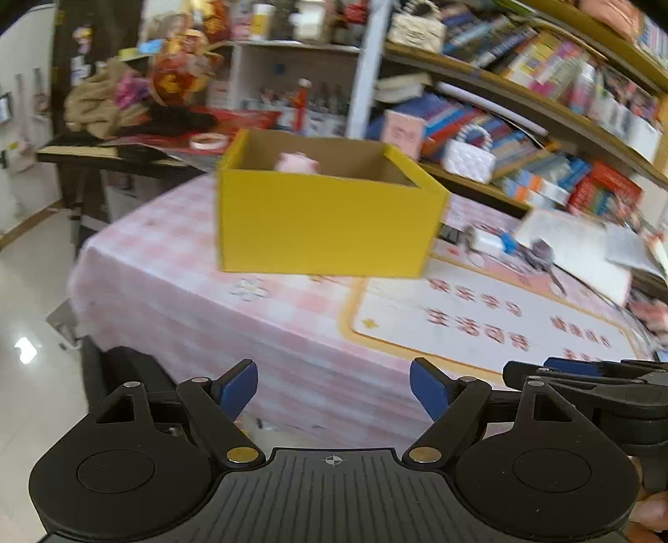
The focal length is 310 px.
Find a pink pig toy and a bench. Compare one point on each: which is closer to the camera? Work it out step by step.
Pink pig toy: pixel (297, 162), depth ≈ 38.6 cm
Bench: pixel (175, 284), depth ≈ 30.0 cm
Depths: 30.0 < 38.6
Closer: bench
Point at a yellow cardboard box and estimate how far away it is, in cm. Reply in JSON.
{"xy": [325, 221], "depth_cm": 30.7}
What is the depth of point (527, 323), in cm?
35.0
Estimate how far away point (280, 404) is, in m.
0.337
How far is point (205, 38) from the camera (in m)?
0.605
